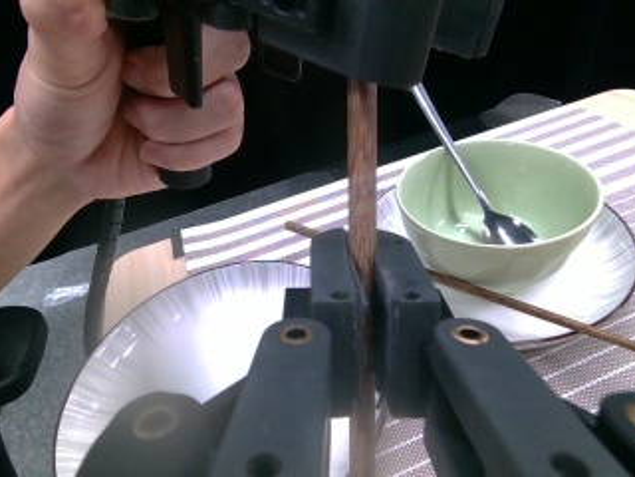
What's the straight distance from the green bowl at (505,195) over to the spot at (193,120)?
A) 23.7 cm B) 39.3 cm
-> A
Estimate how far the spoon at (463,165) lies from the white plate at (594,277) in the physical scene.
A) 11.3 cm B) 5.3 cm
-> A
Give the depth of the spot at (193,120) relative to the camera.
A) 4.6 cm B) 16.8 cm C) 8.8 cm D) 2.4 cm
-> B
Depth of the brown chopstick at (362,150) from the viewer?
A) 8.5 cm B) 3.9 cm C) 1.8 cm D) 18.6 cm
-> A
Camera-to-white plate at (594,277) range?
A) 28.2 cm B) 44.4 cm
-> A
